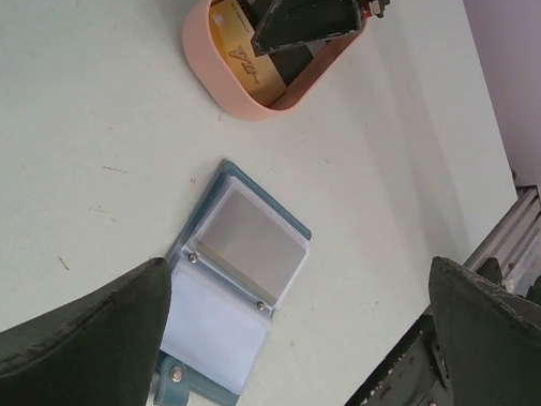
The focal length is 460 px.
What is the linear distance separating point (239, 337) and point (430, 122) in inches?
14.48

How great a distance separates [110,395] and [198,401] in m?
0.25

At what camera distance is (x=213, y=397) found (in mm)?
328

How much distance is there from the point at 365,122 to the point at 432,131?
130mm

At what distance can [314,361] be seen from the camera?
0.40 meters

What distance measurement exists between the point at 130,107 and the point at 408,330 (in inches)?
14.65

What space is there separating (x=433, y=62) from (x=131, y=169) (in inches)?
16.84

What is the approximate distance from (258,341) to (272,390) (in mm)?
50

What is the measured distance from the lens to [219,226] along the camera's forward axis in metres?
0.34

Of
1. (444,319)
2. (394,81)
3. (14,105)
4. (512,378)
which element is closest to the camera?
(512,378)

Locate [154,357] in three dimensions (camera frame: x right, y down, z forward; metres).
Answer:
(-0.034, 0.045, 0.136)

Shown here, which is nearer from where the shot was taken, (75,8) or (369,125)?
(75,8)

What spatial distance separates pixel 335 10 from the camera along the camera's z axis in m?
0.32

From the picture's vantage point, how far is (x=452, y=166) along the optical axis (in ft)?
1.91

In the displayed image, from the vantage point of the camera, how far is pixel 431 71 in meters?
0.57

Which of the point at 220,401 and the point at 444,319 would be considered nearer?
the point at 444,319

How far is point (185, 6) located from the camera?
356 millimetres

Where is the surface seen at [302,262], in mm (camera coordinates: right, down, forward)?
(27, 50, 384)

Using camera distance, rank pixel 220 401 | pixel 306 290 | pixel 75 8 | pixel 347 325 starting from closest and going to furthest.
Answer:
pixel 75 8, pixel 220 401, pixel 306 290, pixel 347 325

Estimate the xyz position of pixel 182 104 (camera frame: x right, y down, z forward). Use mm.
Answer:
(-64, -73, 346)

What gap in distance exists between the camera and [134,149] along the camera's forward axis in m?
0.32

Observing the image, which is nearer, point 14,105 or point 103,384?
point 103,384

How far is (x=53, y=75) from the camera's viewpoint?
0.959ft
